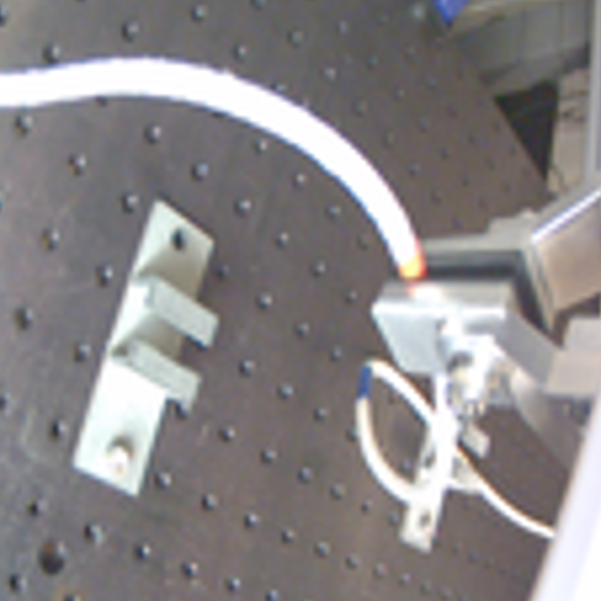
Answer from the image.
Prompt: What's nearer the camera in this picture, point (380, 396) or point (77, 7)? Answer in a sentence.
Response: Of the two, point (380, 396) and point (77, 7), the one nearest the camera is point (77, 7).

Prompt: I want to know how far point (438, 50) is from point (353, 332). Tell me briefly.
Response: Straight-line distance, point (438, 50) to point (353, 332): 15.9 centimeters.

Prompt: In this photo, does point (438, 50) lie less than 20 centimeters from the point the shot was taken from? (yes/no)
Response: No.

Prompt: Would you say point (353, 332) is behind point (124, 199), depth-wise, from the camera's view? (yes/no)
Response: Yes.

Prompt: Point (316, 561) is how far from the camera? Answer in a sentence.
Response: The camera sees point (316, 561) at a depth of 28.4 centimeters.

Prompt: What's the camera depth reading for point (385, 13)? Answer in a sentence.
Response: From the look of it, point (385, 13) is 31.8 centimeters from the camera.

